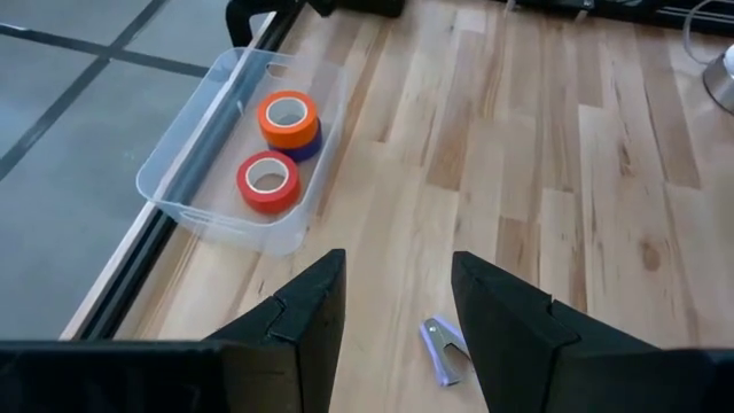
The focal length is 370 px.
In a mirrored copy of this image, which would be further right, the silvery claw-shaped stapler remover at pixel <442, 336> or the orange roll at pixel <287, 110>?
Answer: the orange roll
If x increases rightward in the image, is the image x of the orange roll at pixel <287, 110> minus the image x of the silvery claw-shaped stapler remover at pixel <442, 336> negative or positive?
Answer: negative
